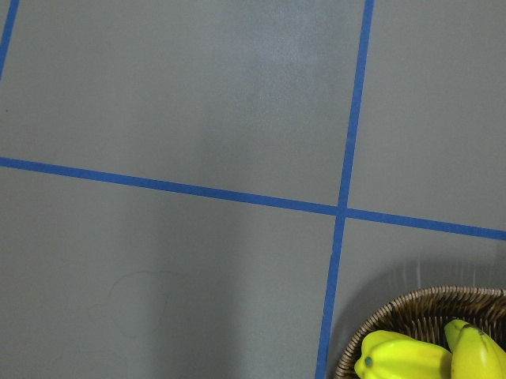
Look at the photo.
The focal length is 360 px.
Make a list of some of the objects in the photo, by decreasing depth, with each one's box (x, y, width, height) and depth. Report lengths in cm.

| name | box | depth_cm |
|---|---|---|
| brown wicker basket | [334, 286, 172, 93] | 35.9 |
| yellow plastic fruit | [354, 331, 97, 48] | 32.0 |
| yellow plastic fruit | [451, 324, 55, 55] | 29.8 |

